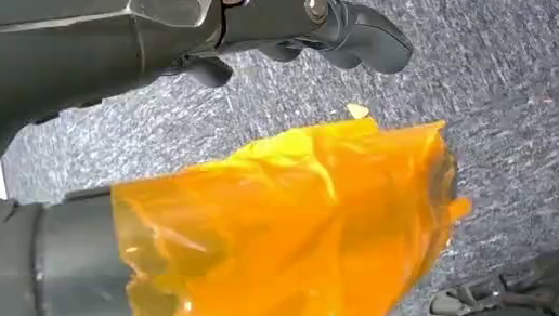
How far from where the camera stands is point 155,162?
3.058 feet

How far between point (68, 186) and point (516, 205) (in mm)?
948

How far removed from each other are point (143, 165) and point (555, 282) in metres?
0.748

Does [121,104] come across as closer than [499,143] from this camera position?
No

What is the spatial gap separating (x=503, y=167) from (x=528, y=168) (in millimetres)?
29

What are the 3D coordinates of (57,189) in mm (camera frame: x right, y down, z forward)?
(-531, 77, 1121)

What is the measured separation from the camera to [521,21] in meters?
0.573

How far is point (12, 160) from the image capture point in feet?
4.078

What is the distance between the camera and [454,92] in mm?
616

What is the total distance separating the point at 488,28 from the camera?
1.954 feet

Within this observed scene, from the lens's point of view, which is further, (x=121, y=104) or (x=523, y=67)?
(x=121, y=104)

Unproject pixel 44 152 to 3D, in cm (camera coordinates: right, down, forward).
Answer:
(-57.8, -1.4, 115.6)

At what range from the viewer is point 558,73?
0.548 meters

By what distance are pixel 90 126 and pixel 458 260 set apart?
2.710 feet

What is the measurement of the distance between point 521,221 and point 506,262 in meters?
0.056

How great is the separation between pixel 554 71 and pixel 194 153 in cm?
59.4

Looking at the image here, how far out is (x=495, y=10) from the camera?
1.938 ft

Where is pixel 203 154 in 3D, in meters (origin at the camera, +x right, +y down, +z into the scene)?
(-0.140, -0.006, 0.862)

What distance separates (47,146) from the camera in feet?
3.781

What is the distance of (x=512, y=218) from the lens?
0.572 metres
